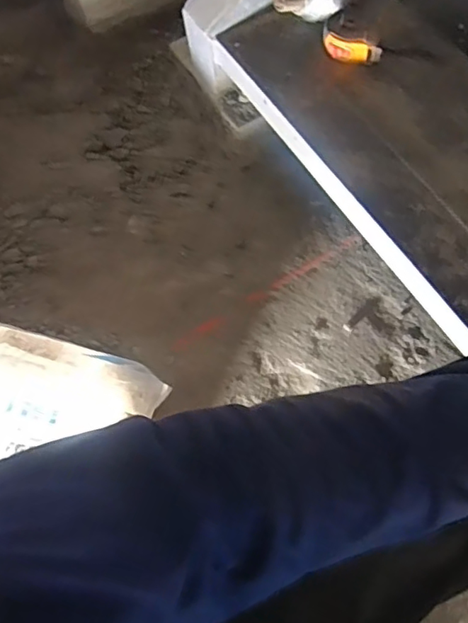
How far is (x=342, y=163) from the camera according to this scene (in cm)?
72.2

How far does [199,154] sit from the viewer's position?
3.534ft

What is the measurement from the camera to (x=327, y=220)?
961 mm

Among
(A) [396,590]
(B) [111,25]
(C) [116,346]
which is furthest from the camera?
(B) [111,25]

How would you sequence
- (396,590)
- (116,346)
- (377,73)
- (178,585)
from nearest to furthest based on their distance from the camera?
(178,585) → (396,590) → (377,73) → (116,346)

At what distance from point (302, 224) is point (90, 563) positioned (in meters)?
0.800

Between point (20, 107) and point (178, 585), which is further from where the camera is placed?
point (20, 107)

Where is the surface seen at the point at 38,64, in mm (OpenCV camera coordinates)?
(-415, -524, 1176)

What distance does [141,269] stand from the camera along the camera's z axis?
966 millimetres

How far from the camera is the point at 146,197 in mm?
1044

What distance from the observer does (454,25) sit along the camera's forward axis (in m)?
1.119

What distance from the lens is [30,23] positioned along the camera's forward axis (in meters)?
1.186

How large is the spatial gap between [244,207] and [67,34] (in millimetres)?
570

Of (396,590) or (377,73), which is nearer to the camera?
(396,590)

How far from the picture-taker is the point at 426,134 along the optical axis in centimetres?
75.4

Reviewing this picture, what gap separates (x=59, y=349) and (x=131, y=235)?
0.284 metres

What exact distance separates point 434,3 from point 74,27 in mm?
758

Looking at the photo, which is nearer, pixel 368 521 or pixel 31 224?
pixel 368 521

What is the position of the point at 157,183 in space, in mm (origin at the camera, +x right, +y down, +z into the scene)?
(-146, -245, 1059)

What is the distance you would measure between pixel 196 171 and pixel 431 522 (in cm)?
86.7

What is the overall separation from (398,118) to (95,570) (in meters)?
0.716

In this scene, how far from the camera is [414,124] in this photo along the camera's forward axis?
0.761 metres

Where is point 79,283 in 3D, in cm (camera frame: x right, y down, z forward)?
(-25.9, -4.7, 94.3)
